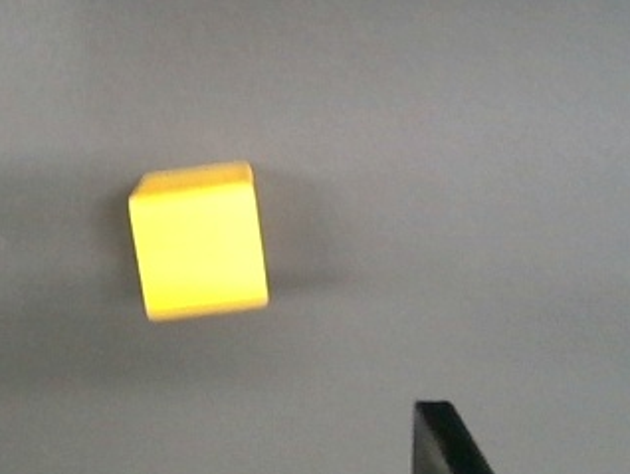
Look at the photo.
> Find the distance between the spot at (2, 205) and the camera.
Judging by eye, the spot at (2, 205) is 33.9cm from the camera.
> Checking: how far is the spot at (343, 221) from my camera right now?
Measured from the camera, the spot at (343, 221) is 35.9cm away.
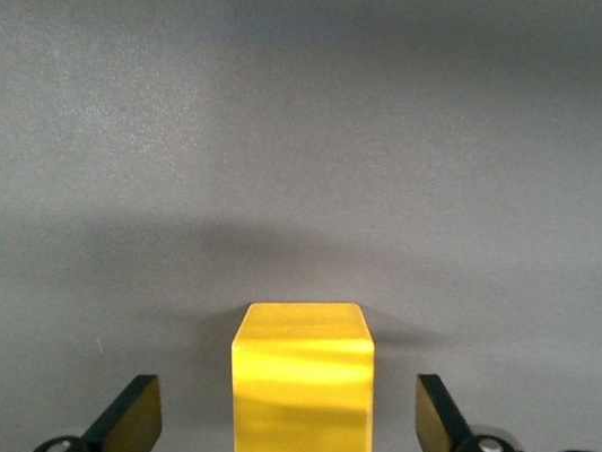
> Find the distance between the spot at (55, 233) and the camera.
Judging by eye, the spot at (55, 233) is 19.5cm from the camera.
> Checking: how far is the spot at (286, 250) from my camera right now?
Measured from the camera, the spot at (286, 250) is 19.6cm away.
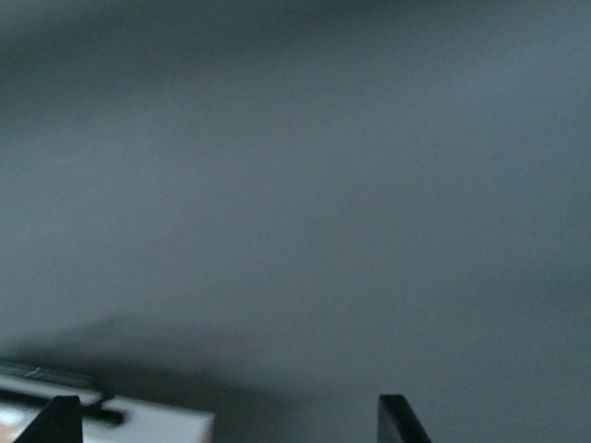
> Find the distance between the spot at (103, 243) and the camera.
Judging by eye, the spot at (103, 243) is 52.5cm from the camera.
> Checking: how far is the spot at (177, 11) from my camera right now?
Measured from the camera, the spot at (177, 11) is 49.6cm away.
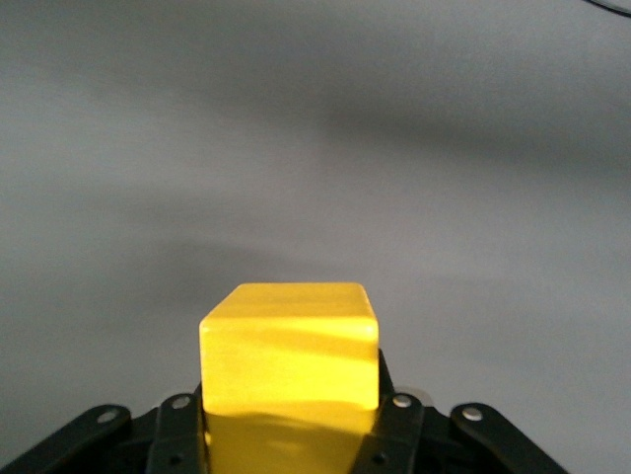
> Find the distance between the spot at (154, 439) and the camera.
Judging by eye, the spot at (154, 439) is 9.2cm from the camera.
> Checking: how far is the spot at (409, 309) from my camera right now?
Measured from the camera, the spot at (409, 309) is 34.8cm away.
